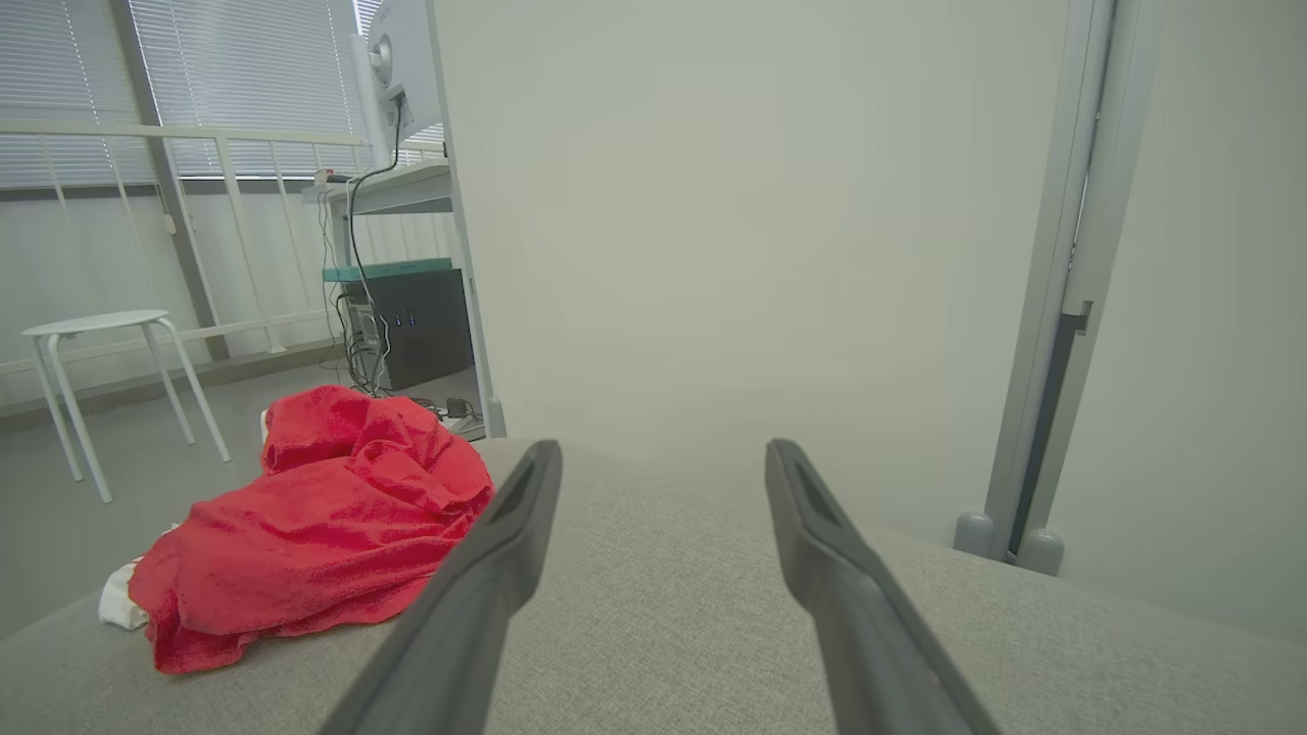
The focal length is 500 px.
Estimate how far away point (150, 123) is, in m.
2.203
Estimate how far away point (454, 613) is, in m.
0.067
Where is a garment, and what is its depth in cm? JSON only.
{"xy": [306, 554], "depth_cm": 29.2}
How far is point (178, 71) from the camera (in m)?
2.191
